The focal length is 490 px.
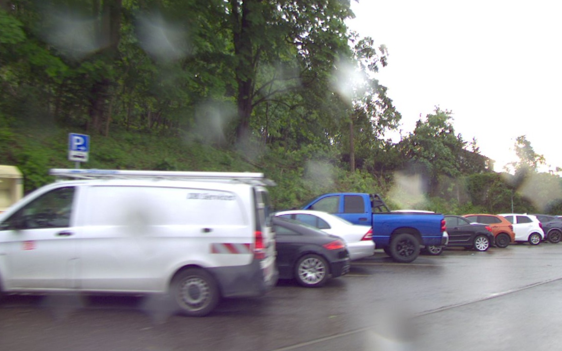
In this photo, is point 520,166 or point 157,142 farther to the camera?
point 520,166

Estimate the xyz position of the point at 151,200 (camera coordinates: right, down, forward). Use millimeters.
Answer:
(-1820, 338, 6795)

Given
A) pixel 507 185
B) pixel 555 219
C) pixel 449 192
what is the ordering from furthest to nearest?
pixel 449 192 > pixel 507 185 > pixel 555 219

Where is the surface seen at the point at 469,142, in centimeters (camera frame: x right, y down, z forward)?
(1636, -273, 4293)

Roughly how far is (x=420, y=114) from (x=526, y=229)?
775 inches

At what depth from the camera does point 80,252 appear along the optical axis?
6735 millimetres

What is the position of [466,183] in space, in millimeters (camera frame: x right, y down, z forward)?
(14056, 572, 37198)

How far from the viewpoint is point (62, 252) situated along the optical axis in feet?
22.1

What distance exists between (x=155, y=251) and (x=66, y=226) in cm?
134

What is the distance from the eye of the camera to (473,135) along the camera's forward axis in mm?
41337

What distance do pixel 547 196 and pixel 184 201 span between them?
109 ft

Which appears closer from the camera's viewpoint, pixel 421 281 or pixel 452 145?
pixel 421 281

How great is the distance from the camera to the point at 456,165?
4077 cm

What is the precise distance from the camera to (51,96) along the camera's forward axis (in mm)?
18199

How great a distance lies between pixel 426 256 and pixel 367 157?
86.8 ft

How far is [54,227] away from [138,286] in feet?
4.70

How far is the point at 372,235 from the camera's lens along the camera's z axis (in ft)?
46.5

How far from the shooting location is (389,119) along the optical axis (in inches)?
1563

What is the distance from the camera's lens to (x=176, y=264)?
659cm

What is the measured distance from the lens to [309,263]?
9.09m

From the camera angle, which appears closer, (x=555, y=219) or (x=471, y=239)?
(x=471, y=239)

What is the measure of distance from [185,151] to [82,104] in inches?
180

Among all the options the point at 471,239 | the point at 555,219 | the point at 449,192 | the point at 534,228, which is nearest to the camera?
the point at 471,239
